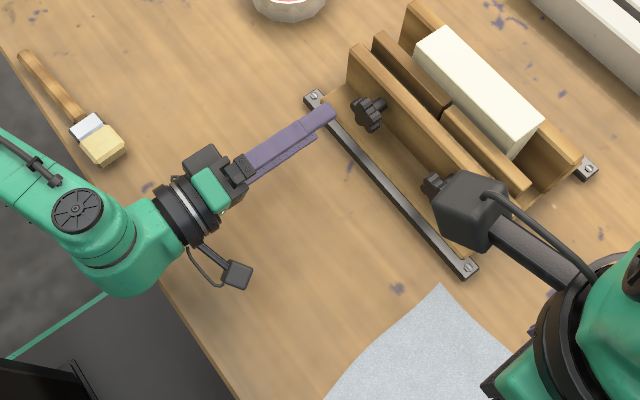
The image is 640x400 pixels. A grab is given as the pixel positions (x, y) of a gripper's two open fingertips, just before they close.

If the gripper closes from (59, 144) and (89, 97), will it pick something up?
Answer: Yes

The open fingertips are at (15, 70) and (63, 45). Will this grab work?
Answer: No

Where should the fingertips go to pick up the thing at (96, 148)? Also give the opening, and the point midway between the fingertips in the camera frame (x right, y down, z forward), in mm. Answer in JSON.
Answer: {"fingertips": [[54, 115], [82, 97]], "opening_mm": 39, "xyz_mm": [-313, -116, 670]}

